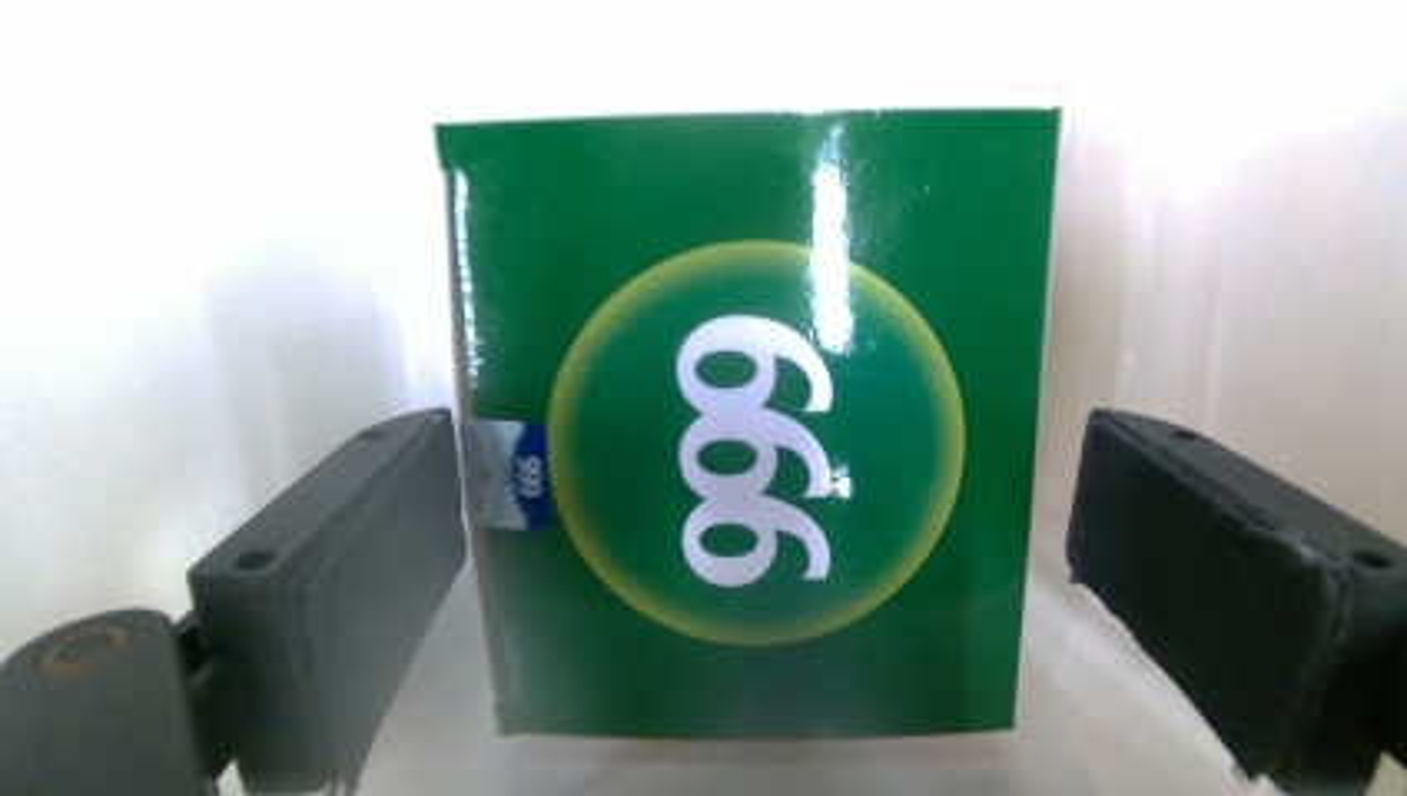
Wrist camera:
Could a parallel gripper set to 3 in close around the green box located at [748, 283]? yes
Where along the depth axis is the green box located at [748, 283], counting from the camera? about 7.8 cm
